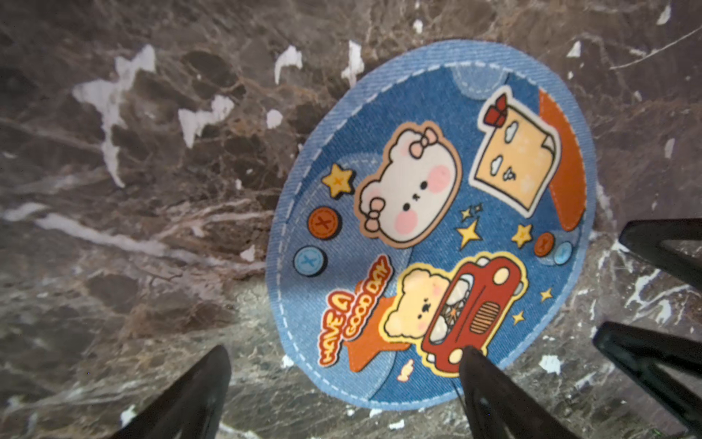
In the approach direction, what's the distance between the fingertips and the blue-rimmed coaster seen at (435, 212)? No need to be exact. 43 mm.
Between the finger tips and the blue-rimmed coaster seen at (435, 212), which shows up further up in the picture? The blue-rimmed coaster seen at (435, 212).
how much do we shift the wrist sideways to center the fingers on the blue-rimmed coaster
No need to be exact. Right by 43 mm.
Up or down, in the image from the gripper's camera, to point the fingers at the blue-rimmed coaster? Up.
